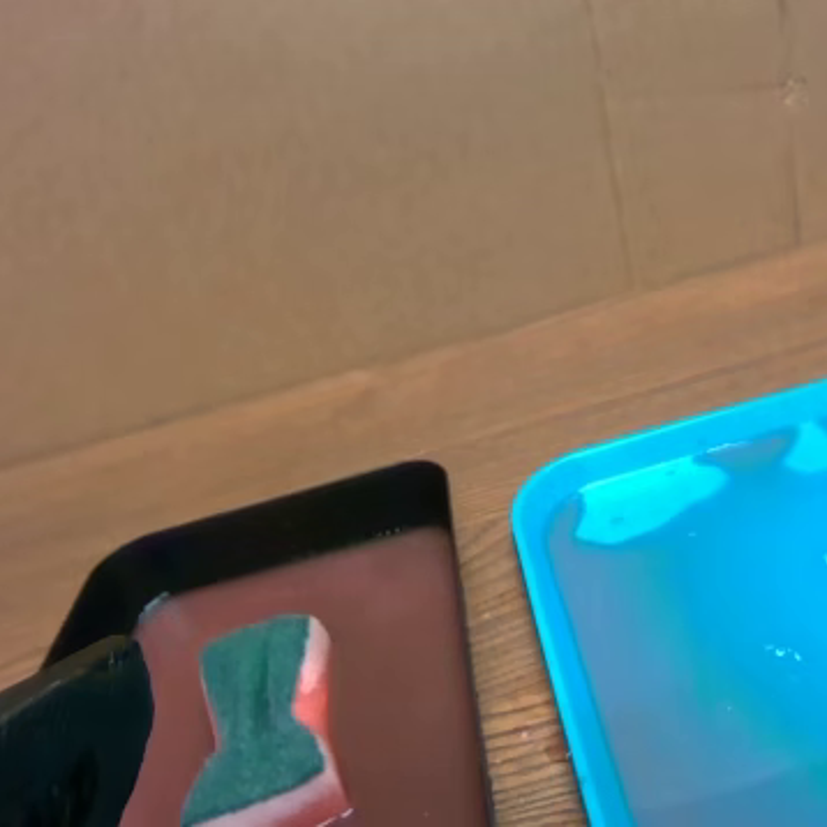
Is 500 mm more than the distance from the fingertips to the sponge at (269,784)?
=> Yep.
